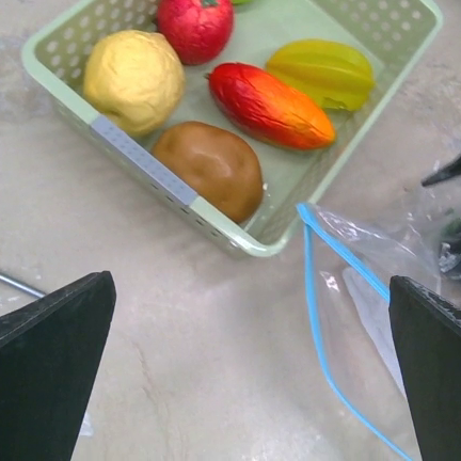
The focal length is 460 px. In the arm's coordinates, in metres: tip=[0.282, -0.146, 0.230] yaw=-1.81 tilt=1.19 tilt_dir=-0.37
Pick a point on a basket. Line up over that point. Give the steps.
Basket: at (312, 4)
Spot straight below the gripper: (171, 330)
Offset right in the picture ~ 0.116 m
Offset up in the picture ~ 0.328 m
Picture right, in the arm's axes = (cos(yaw), sin(yaw)) = (cos(-1.81), sin(-1.81)) = (-0.237, -0.972)
Picture up, in the arm's axes = (-sin(yaw), cos(yaw)) = (0.972, -0.237)
Move = offset right * picture right + offset up * picture up = 0.116 * (-0.237, -0.972) + 0.328 * (0.972, -0.237) = (0.291, -0.190) m
Target = tip + move = (0.282, -0.146) + (0.291, -0.190) = (0.573, -0.336) m
Distance to move = sqrt(0.291**2 + (-0.190)**2) = 0.348 m
Already lined up (within 0.02 m)? 0.348 >= 0.02, so no
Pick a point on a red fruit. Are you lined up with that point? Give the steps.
Red fruit: at (195, 17)
Spot straight below the gripper: (171, 330)
Offset right in the picture ~ -0.008 m, after correcting for the viewing angle (in raw pixels, the point is right of the landing spot)
Offset up in the picture ~ 0.230 m
Picture right, in the arm's axes = (cos(yaw), sin(yaw)) = (cos(-1.81), sin(-1.81)) = (-0.237, -0.972)
Picture up, in the arm's axes = (-sin(yaw), cos(yaw)) = (0.972, -0.237)
Move = offset right * picture right + offset up * picture up = -0.008 * (-0.237, -0.972) + 0.230 * (0.972, -0.237) = (0.225, -0.047) m
Target = tip + move = (0.282, -0.146) + (0.225, -0.047) = (0.507, -0.193) m
Distance to move = sqrt(0.225**2 + (-0.047)**2) = 0.230 m
Lined up (within 0.02 m)? 0.230 >= 0.02, so no
